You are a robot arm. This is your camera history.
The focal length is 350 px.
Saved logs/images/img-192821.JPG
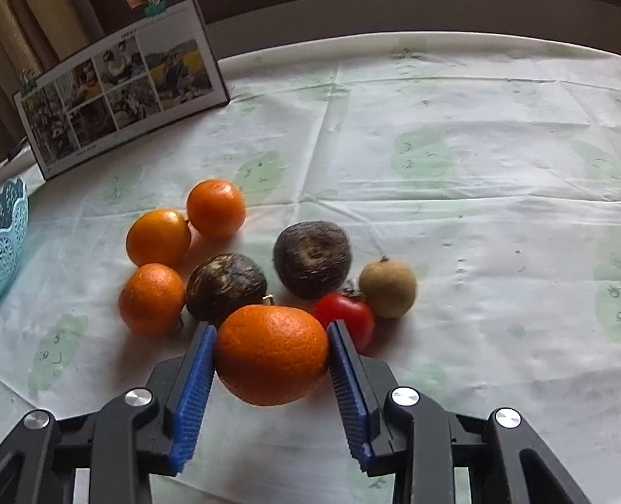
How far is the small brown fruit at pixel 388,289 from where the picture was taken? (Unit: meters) 0.145 metres
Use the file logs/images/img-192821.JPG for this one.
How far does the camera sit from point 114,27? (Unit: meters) 0.654 metres
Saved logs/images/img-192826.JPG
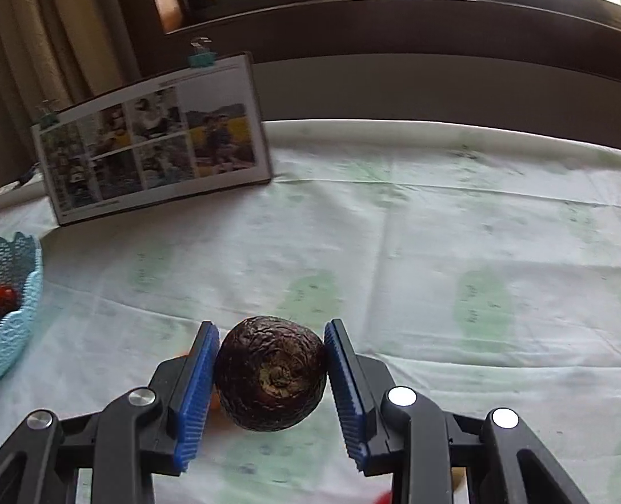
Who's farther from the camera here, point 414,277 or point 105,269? point 105,269
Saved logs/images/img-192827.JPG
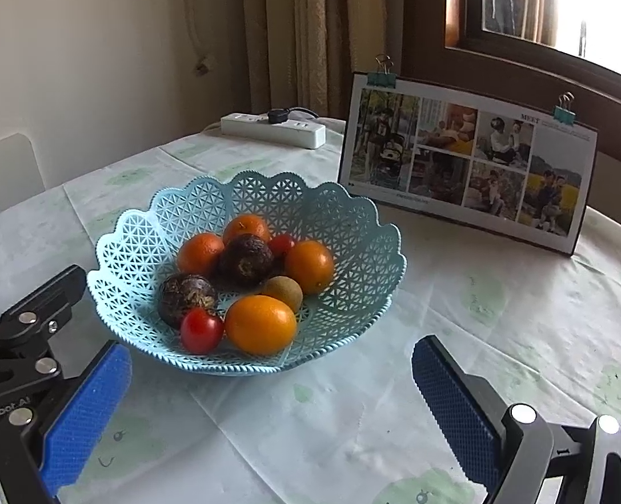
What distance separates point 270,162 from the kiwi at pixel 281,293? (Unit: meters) 0.282 metres
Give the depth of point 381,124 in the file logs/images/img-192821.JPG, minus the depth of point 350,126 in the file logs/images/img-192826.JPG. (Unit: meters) -0.133 metres
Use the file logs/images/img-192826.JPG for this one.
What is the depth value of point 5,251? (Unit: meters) 0.278 metres
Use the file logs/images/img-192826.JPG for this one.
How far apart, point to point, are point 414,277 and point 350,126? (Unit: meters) 0.232 metres
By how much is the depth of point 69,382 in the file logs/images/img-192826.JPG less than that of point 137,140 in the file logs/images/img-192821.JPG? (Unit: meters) 0.174 metres
